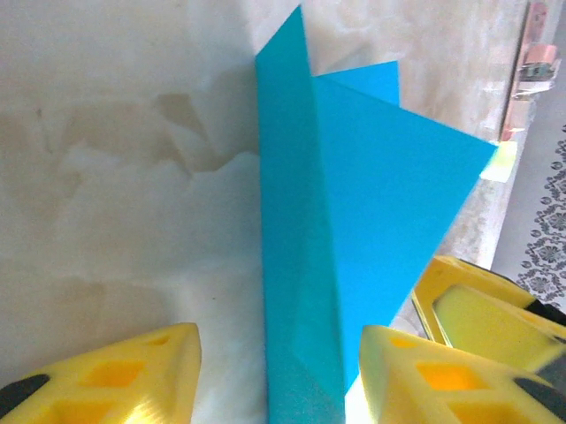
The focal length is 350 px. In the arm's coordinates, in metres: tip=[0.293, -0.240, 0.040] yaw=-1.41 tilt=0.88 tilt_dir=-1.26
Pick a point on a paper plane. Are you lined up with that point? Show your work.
Paper plane: pixel (301, 222)
Going straight down, the gripper lands at: (215, 305)
Error right in the image ≈ 0.017 m
Error up in the image ≈ 0.028 m
Image right, in the arm's axes = (cos(yaw), sin(yaw)) = (cos(-1.41), sin(-1.41)) = (0.160, -0.987)
Image up, in the arm's axes = (-sin(yaw), cos(yaw)) = (0.987, 0.160)
Move = error right × image right + error up × image up = 0.017 × (0.160, -0.987) + 0.028 × (0.987, 0.160) = (0.030, -0.012) m
Target = tip + move = (0.293, -0.240) + (0.030, -0.012) = (0.323, -0.252) m
Distance to move = √(0.030² + (-0.012)²) = 0.032 m
Lined up (within 0.02 m)? 0.032 ≥ 0.02, so no
